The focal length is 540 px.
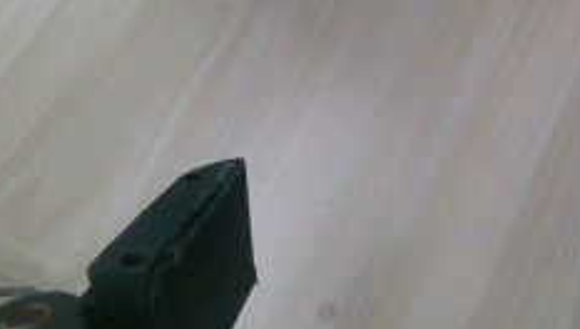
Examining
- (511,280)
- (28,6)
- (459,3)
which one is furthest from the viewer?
(28,6)

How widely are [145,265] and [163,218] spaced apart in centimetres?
1.3

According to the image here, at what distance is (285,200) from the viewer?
18.6cm

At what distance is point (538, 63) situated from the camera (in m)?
0.184

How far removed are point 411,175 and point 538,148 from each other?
0.151 ft

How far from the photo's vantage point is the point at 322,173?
0.611ft

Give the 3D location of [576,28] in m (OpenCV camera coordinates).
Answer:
(0.106, -0.051, 0.185)

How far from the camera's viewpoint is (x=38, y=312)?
0.236 ft

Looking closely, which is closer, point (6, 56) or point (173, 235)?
point (173, 235)

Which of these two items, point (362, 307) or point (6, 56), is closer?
point (362, 307)

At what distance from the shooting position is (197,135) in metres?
0.195

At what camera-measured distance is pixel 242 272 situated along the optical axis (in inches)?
3.89

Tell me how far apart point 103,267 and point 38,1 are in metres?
0.176

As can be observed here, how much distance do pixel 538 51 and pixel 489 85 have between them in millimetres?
24

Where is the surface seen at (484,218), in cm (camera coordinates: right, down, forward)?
(6.6, 1.8, 17.5)

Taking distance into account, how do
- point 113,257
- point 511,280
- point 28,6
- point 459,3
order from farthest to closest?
point 28,6, point 459,3, point 511,280, point 113,257

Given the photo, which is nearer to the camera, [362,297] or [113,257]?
[113,257]

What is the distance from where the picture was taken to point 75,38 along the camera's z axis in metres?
0.210

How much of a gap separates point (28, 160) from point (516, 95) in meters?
0.171

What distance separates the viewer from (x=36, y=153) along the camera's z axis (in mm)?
202

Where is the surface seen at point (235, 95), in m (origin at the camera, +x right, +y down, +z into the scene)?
(-0.018, -0.024, 0.197)

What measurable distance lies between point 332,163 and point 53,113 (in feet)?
0.325

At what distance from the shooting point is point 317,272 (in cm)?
17.9
